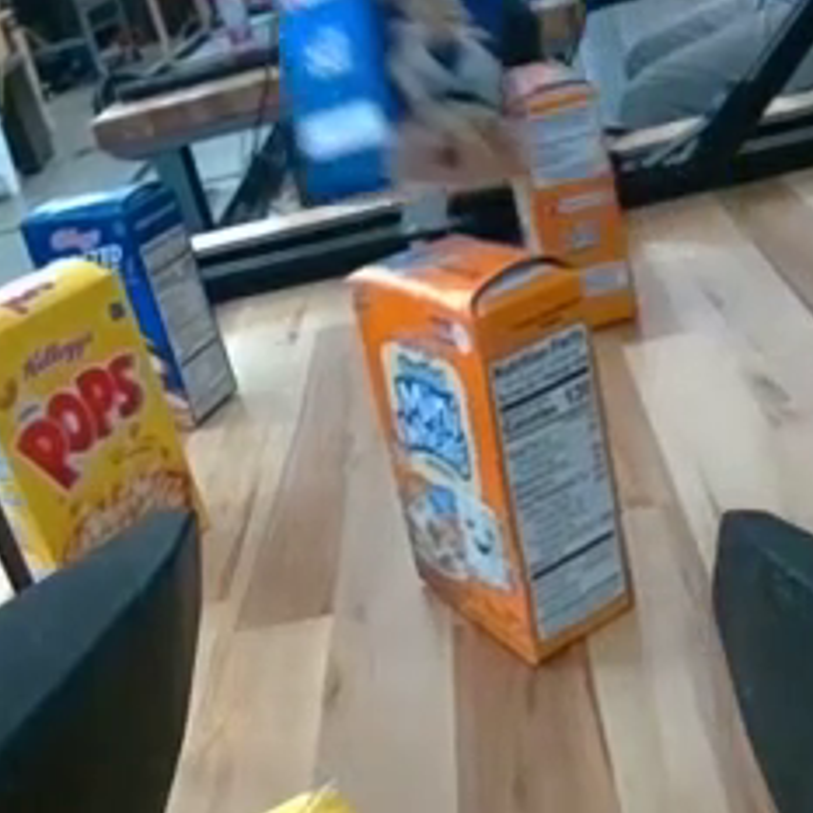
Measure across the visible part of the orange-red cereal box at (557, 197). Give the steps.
True size ≈ 4.4 cm
Edge pixels: (523, 206), (611, 185)
Size in pixels = √((611 - 523)² + (206 - 185)²) = 90 px
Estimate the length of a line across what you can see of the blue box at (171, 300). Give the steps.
True size ≈ 11.7 cm
Edge pixels: (76, 199), (228, 362)
Size in pixels = √((228 - 76)² + (362 - 199)²) = 223 px
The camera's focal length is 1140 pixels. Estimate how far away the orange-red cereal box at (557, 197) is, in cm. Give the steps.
Distance = focal length · true size / size in pixels = 1140 · 4.4 / 90 = 55.7 cm
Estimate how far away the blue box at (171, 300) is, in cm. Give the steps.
Distance = focal length · true size / size in pixels = 1140 · 11.7 / 223 = 59.8 cm
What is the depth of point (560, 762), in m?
0.32
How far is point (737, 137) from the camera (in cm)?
72.0
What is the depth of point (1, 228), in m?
4.53
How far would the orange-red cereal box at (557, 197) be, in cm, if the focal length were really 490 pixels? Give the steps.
Distance = focal length · true size / size in pixels = 490 · 4.4 / 90 = 24.0 cm
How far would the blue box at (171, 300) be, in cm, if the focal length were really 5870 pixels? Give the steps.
Distance = focal length · true size / size in pixels = 5870 · 11.7 / 223 = 308.0 cm
